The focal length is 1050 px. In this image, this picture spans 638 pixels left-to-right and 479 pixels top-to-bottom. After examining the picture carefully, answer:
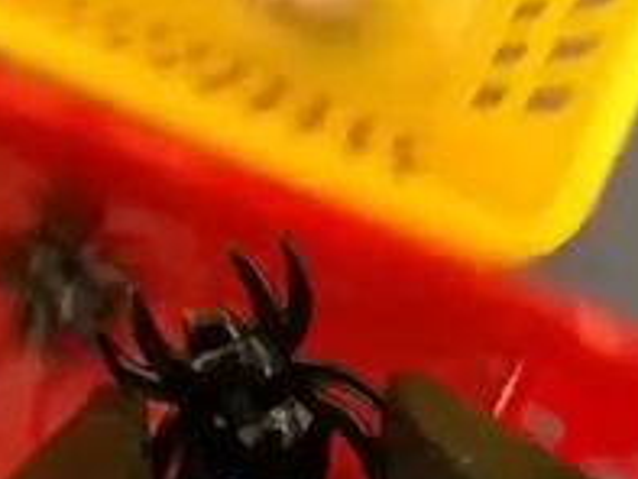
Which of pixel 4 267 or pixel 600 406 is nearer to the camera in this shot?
pixel 600 406

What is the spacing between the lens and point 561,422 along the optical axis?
169 mm

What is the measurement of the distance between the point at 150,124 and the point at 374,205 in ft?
0.095

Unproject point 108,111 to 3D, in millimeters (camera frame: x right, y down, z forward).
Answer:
(-26, -16, 129)

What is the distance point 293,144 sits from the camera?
0.130m

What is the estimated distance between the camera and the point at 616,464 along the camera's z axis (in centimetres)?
15.0

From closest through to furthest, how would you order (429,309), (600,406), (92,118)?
(92,118)
(600,406)
(429,309)

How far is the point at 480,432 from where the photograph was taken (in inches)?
3.69

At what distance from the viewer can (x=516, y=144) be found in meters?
0.148

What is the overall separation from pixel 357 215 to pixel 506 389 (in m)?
0.066

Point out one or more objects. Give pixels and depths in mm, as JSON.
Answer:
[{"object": "black spider trinket", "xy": [247, 415], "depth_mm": 101}]

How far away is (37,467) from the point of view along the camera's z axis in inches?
3.21

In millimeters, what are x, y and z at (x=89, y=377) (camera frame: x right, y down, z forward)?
(-42, 25, 186)

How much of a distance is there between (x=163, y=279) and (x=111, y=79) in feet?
0.205

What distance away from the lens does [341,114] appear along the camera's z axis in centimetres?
17.7

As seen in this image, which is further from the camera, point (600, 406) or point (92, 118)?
point (600, 406)

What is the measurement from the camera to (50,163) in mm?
174
